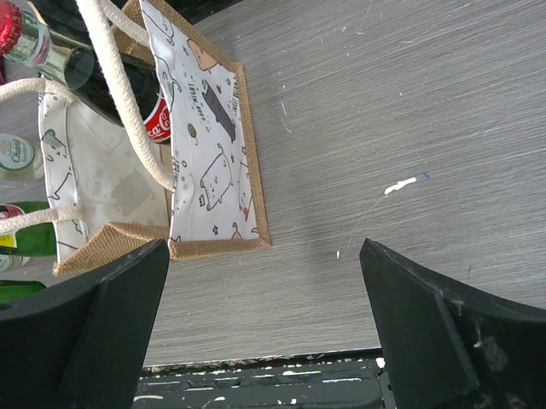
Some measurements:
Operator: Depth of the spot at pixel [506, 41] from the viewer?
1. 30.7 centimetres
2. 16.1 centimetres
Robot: 1
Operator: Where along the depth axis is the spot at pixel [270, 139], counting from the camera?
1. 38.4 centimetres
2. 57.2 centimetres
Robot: 1
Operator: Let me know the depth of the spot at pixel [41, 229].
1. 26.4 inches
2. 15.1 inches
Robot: 2
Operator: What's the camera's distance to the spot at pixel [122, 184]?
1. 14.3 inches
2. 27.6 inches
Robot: 1
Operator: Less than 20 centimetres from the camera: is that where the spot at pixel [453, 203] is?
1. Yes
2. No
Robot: 2
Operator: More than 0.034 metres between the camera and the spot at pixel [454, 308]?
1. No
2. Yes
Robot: 2
